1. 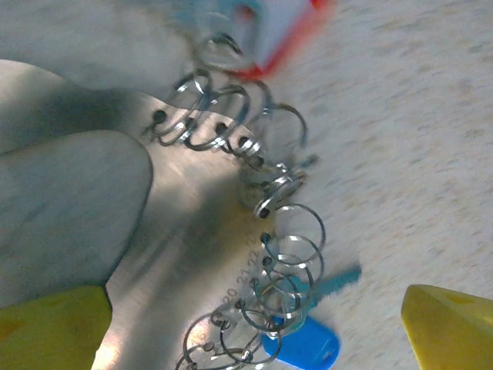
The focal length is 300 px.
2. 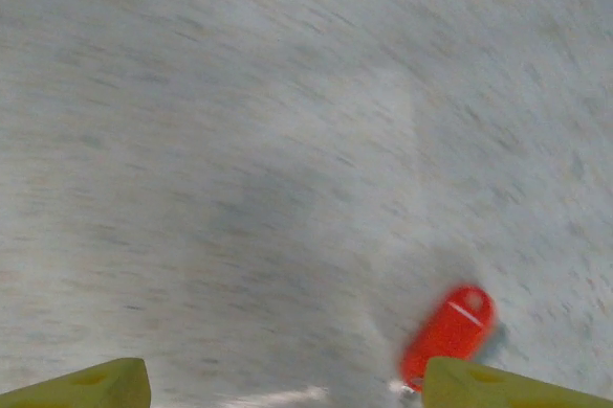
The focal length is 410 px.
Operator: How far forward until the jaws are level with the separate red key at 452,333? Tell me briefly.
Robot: 5.9 cm forward.
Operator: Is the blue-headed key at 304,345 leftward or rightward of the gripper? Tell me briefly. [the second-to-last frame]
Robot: Right for the blue-headed key at 304,345.
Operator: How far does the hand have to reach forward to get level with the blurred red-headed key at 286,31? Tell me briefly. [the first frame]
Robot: The blurred red-headed key at 286,31: 4.6 cm.
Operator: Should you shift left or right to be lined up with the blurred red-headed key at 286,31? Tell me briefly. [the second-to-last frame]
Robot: Pretty sure it's right.
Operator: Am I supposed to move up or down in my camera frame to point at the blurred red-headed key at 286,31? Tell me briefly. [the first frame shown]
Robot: Should be up.
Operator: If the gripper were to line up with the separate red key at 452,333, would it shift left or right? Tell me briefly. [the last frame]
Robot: Right, that's it.
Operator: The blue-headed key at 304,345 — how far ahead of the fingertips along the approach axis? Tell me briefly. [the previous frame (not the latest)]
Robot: 2.3 cm forward.
